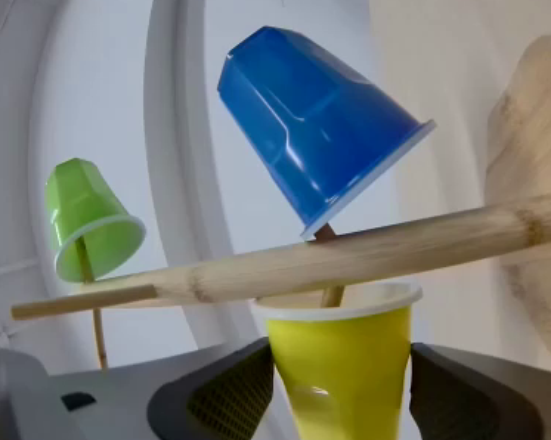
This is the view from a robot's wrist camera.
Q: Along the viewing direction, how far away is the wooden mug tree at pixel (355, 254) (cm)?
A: Roughly 7.3 centimetres.
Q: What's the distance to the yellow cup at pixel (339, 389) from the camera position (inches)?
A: Its depth is about 2.6 inches.
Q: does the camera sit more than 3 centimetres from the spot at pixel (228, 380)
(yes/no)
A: Yes.
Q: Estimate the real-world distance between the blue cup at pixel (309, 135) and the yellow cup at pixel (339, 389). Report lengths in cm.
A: ~8.9 centimetres
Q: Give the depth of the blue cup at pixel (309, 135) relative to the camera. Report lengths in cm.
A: About 6.7 centimetres.
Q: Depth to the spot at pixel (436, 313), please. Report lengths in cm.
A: It's about 37.4 centimetres away.
